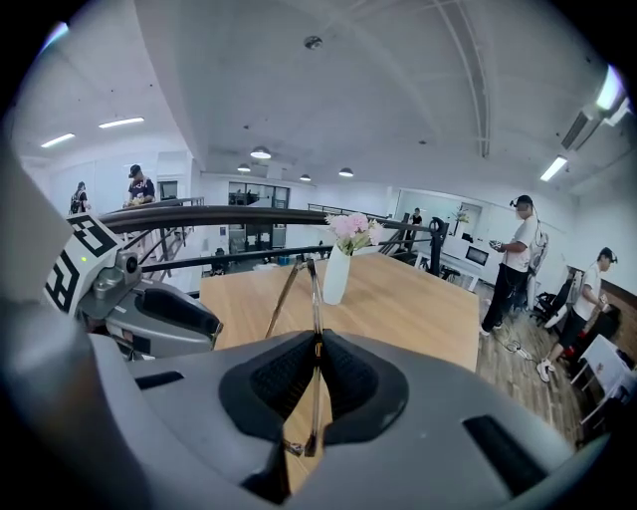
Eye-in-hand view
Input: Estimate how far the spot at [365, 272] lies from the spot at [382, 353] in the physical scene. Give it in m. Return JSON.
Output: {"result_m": 0.724}
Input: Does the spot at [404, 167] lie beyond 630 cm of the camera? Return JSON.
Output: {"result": false}
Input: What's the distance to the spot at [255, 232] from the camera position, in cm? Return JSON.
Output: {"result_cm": 503.8}
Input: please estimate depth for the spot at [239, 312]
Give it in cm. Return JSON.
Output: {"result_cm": 37.9}
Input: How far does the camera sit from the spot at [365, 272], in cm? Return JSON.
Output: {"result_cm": 76.5}
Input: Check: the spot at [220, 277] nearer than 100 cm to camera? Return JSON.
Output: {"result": true}
